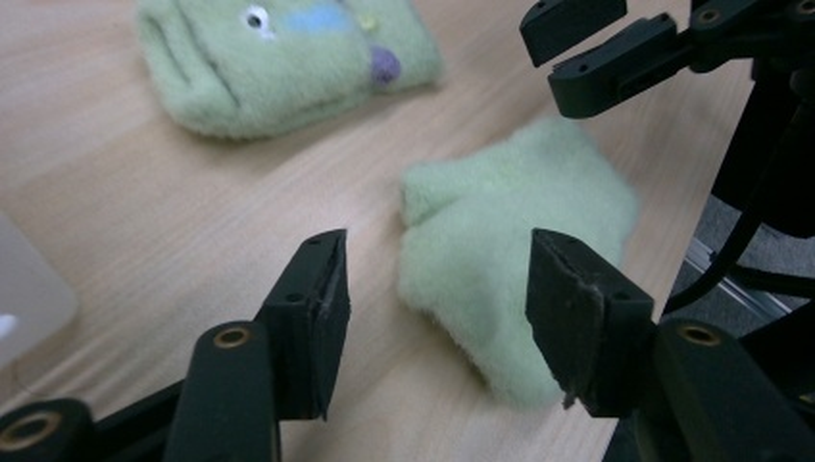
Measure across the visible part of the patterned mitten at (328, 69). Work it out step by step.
Real size ~ 11.5 cm
Opposite edges: (148, 69), (441, 69)
Size in the image = 441 - 148 = 293 px
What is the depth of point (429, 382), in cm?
13.1
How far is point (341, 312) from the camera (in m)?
0.09
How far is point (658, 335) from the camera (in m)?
0.07
